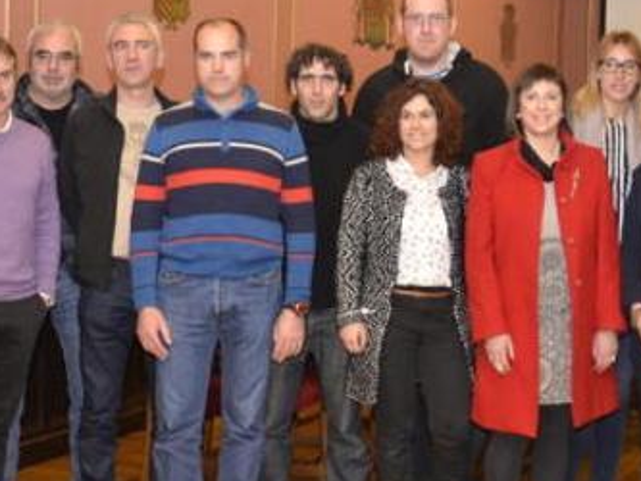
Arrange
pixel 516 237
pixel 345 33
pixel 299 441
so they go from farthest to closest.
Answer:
pixel 345 33, pixel 299 441, pixel 516 237

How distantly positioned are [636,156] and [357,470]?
1261 millimetres

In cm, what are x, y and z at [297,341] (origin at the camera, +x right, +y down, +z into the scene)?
(-6, 28, 429)

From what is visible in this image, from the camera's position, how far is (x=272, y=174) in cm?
419

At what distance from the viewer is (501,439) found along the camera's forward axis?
165 inches

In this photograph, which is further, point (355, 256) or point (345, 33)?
point (345, 33)

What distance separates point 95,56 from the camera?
20.5 ft

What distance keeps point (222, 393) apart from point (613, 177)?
1.33 m

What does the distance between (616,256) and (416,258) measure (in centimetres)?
55

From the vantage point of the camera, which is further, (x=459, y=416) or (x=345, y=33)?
(x=345, y=33)

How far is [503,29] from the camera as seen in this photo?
9914 millimetres

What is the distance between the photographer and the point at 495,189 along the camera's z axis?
4.08m

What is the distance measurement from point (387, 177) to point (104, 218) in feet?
2.83

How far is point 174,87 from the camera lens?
22.2ft

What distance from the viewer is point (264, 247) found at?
419cm

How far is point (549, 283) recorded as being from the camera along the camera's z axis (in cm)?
408

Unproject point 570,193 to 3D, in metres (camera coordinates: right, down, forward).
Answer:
(0.67, -0.13, 4.09)

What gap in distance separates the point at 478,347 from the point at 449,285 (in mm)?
186

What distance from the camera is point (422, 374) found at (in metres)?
4.26

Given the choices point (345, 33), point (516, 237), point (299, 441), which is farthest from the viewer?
point (345, 33)

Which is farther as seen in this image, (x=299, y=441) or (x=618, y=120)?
(x=299, y=441)

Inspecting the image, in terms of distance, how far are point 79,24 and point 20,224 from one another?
81.1 inches

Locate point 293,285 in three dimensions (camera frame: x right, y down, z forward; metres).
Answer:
(-0.07, 0.12, 4.24)
